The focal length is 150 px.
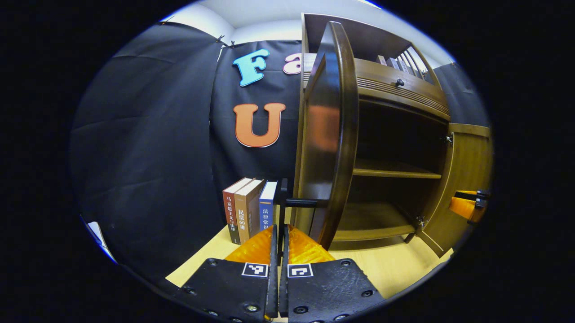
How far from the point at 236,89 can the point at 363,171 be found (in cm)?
85.4

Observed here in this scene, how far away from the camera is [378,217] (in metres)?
0.54

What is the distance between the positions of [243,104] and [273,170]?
19.39 inches

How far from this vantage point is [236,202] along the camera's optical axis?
1.341 feet

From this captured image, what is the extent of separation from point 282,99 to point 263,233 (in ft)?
2.63

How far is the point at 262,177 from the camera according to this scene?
34.05 inches

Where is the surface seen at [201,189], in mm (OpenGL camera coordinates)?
(-499, -175, -727)

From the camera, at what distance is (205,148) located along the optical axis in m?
0.73

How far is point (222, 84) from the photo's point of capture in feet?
2.34

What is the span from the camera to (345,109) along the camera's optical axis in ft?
0.30

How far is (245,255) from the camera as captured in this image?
0.08 m

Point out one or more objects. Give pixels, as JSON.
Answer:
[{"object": "wooden floor", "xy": [395, 264]}]

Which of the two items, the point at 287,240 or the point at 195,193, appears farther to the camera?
the point at 195,193

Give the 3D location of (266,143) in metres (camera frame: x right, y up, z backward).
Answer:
(-0.113, 0.130, -0.807)

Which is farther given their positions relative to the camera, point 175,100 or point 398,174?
point 175,100

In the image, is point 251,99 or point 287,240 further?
point 251,99

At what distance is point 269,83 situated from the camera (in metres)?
0.73

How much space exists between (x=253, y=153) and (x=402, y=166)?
763 millimetres
